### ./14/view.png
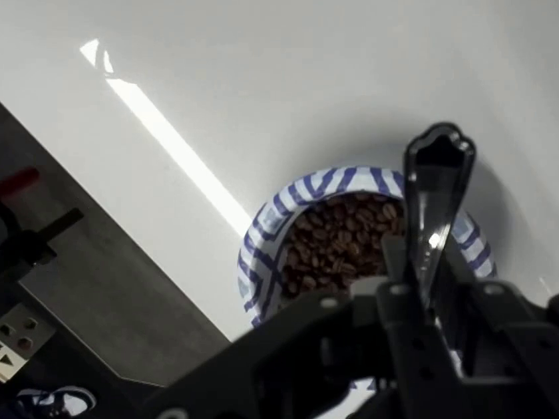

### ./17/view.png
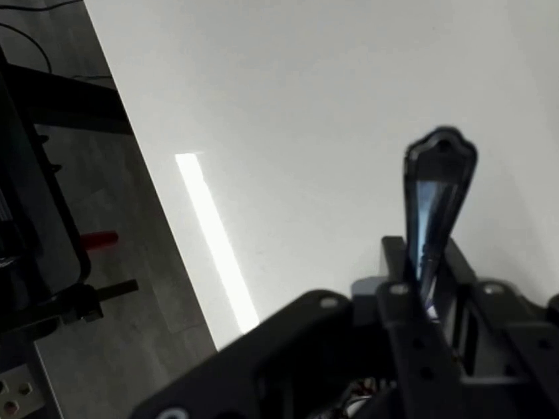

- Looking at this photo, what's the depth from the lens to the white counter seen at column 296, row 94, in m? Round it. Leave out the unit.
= 0.32
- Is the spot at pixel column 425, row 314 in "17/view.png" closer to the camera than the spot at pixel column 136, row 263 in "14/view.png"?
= yep
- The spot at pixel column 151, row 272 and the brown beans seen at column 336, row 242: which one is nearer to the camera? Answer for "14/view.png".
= brown beans seen at column 336, row 242
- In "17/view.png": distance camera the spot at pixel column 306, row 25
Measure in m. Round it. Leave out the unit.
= 0.31
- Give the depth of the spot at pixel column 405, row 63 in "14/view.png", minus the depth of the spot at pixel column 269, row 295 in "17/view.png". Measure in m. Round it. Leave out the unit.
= -0.08
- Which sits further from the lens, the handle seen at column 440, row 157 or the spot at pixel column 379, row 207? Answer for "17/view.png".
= spot at pixel column 379, row 207
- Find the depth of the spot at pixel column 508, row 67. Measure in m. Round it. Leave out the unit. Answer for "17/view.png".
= 0.27
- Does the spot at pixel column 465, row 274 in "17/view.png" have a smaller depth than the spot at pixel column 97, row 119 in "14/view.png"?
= yep
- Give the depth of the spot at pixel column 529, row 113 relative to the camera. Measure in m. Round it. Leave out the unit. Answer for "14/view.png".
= 0.25
